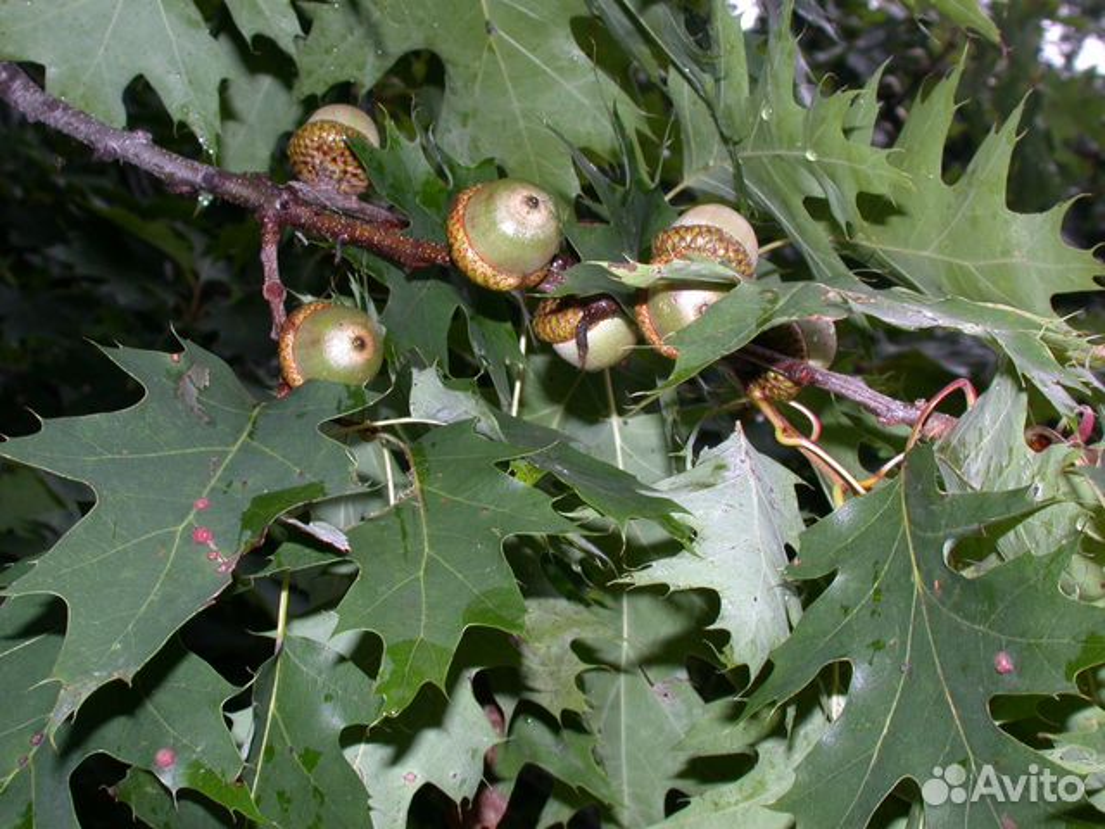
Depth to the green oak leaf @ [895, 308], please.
33.5 cm.
